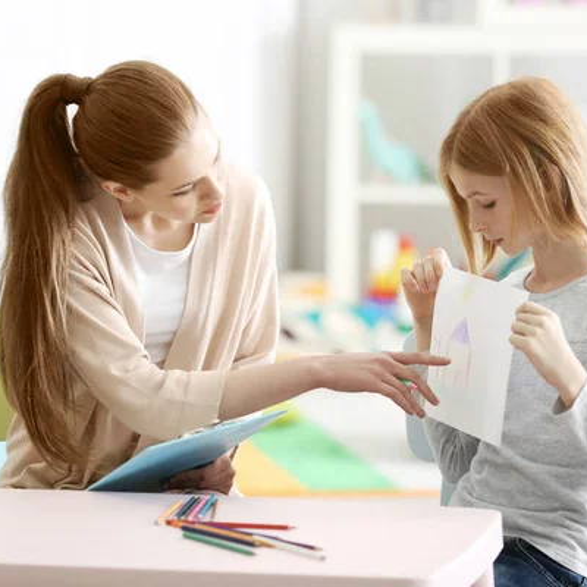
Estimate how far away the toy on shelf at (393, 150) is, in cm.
726.5
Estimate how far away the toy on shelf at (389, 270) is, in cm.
702.0
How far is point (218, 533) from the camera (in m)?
2.454
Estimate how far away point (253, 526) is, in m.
2.489
